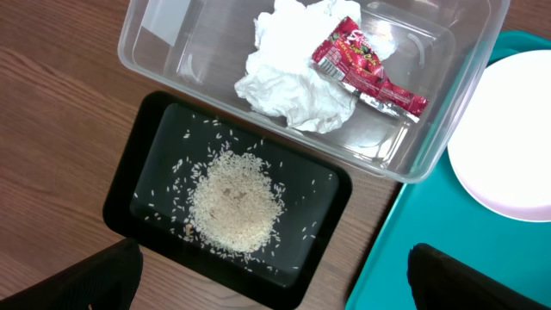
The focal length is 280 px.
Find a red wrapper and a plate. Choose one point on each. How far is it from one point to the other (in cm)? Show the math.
Red wrapper: at (345, 57), depth ~ 31.3 cm
Plate: at (500, 142), depth ~ 32.4 cm
Gap across the image ~ 20.8 cm
Depth gap = 32.4 - 31.3 = 1.1 cm
Total distance = sqrt(gap across the image**2 + depth gap**2) = sqrt(20.8**2 + 1.1**2) = 20.8 cm
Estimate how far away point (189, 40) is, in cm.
36.0
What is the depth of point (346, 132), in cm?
34.6
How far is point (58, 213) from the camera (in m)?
0.407
